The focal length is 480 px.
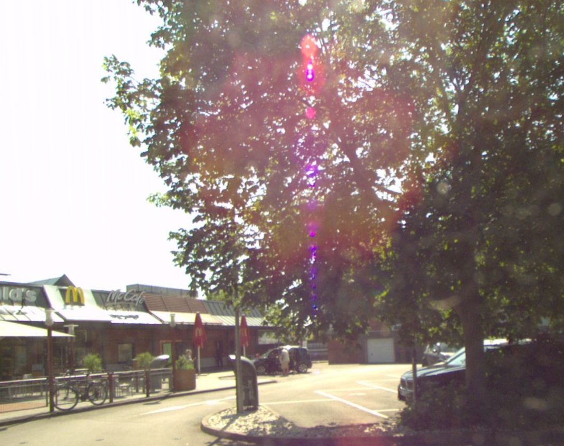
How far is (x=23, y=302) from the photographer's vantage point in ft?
78.2

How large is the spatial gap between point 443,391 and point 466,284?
2432mm

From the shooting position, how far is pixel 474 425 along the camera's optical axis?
7917mm

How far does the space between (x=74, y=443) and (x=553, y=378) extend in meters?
10.1

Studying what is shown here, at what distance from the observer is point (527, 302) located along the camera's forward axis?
990 cm

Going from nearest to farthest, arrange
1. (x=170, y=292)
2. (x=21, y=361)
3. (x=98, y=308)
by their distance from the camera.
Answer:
(x=21, y=361)
(x=98, y=308)
(x=170, y=292)

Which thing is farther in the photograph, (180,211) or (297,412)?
(297,412)

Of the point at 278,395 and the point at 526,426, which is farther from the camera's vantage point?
the point at 278,395

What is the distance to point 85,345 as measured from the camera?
26.9 meters

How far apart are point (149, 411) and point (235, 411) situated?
322 cm

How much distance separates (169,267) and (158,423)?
4271mm

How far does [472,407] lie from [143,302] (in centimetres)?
2465

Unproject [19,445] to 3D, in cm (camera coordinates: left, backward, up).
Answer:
(546, -966, -460)

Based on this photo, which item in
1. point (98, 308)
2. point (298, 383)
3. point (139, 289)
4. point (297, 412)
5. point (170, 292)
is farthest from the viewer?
point (170, 292)

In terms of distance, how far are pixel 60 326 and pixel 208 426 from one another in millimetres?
16382

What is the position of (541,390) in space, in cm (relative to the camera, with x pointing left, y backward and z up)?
(-507, -853, -318)

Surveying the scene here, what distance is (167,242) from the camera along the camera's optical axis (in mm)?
9690

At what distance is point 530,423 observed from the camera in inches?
305

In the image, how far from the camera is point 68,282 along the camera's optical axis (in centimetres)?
2706

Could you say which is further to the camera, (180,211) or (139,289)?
(139,289)

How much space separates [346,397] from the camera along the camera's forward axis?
50.4 feet

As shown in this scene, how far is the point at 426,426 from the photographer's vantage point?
8.25m

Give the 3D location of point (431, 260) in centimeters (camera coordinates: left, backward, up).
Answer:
(-365, -1146, -90)
